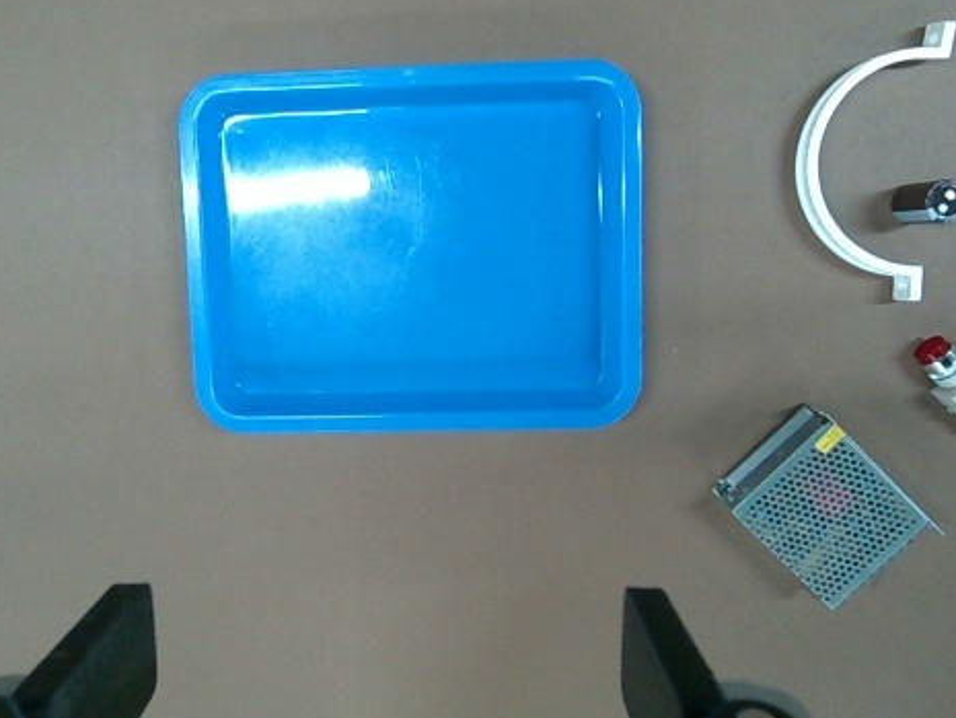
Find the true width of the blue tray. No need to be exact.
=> 0.33 meters.
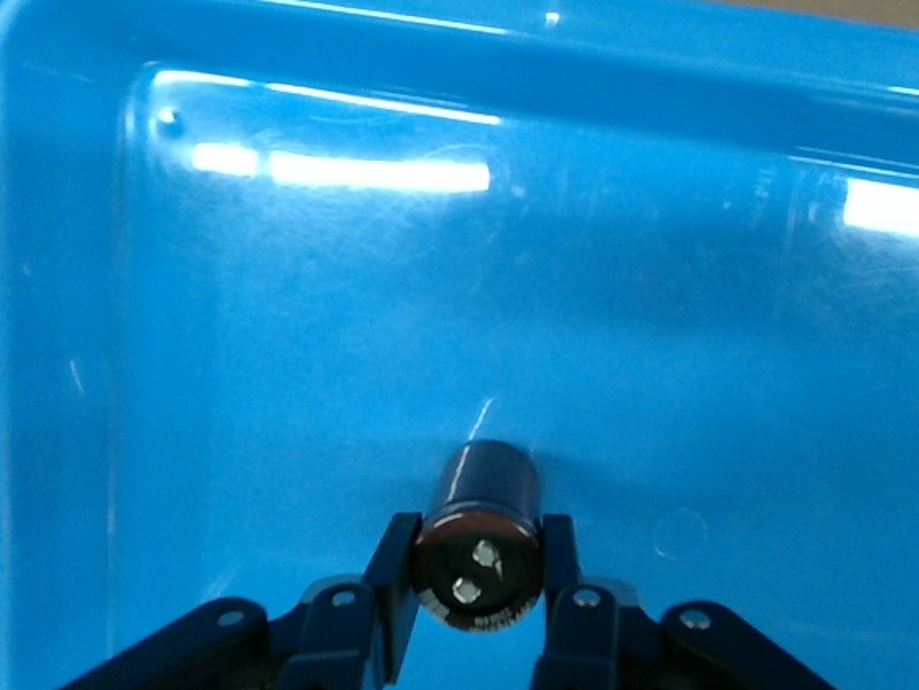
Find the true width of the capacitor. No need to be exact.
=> 0.03 meters.
